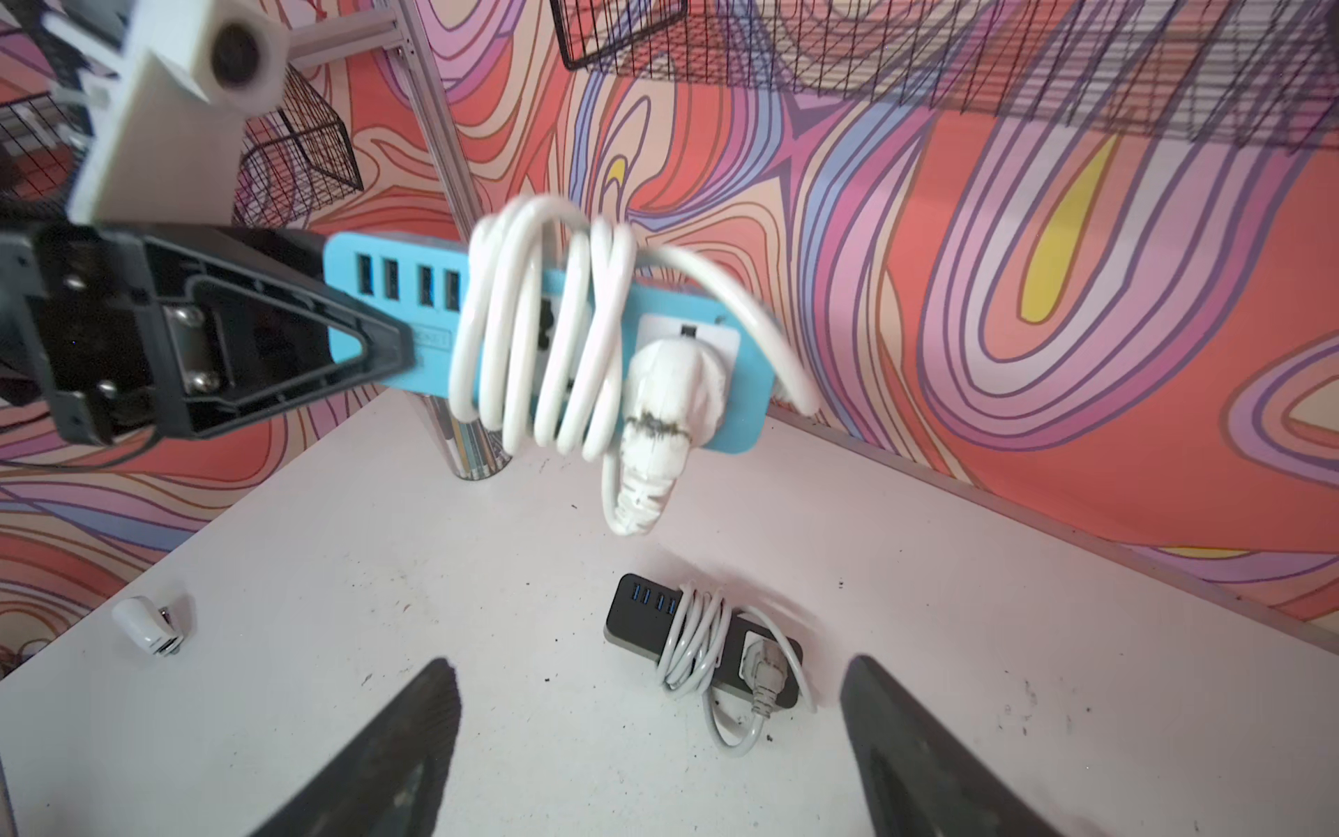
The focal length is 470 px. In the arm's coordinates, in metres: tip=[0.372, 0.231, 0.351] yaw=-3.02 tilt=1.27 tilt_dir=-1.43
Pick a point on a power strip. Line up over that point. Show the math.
Power strip: pixel (644, 605)
Where the gripper would land: below the picture
Gap right in the picture: about -0.022 m
Gap up in the picture: about 0.144 m
Picture right, in the arm's axes = (cos(yaw), sin(yaw)) = (cos(-3.02), sin(-3.02)) = (-0.993, -0.121)
Picture up, in the arm's axes = (-sin(yaw), cos(yaw)) = (0.121, -0.993)
Move = gap right * picture right + gap up * picture up = -0.022 * (-0.993, -0.121) + 0.144 * (0.121, -0.993) = (0.039, -0.140) m
Target = tip + move = (0.372, 0.231) + (0.039, -0.140) = (0.411, 0.091) m
Length of the move = sqrt(0.039^2 + (-0.140)^2) = 0.145 m
Lined up before the move (within 0.02 m)? 0.145 >= 0.02, so no
